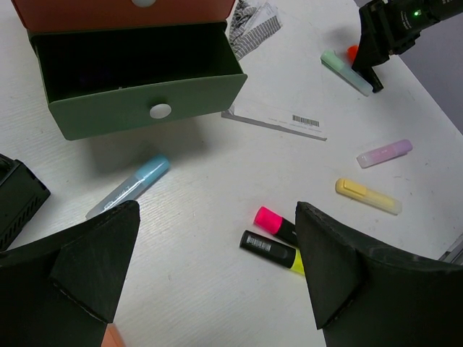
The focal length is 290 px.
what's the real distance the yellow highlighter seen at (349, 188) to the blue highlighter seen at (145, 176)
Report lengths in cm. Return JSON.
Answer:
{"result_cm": 30.1}
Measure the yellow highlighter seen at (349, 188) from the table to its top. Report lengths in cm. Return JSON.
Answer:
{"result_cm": 1.6}
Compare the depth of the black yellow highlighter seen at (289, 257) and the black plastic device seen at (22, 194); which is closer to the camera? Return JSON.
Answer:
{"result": "black plastic device"}
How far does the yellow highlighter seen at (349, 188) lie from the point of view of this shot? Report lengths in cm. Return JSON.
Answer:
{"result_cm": 43.6}
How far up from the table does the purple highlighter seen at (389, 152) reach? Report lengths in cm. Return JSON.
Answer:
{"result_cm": 1.8}
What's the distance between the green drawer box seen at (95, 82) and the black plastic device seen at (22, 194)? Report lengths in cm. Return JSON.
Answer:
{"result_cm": 13.5}
